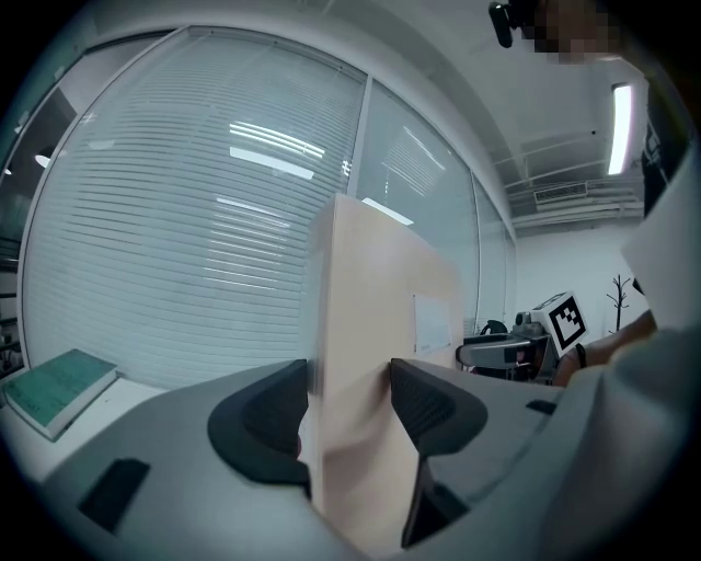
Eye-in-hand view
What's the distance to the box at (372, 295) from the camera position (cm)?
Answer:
Roughly 9.9 cm.
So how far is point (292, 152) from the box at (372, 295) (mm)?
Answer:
Roughly 525 mm.
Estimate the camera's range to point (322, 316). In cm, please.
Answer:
Roughly 8.5 cm.
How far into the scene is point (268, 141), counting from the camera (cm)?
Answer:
Roughly 36.6 cm.
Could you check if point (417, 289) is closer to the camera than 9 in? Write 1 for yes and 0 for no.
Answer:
1
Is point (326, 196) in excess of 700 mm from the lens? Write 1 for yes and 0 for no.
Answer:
0
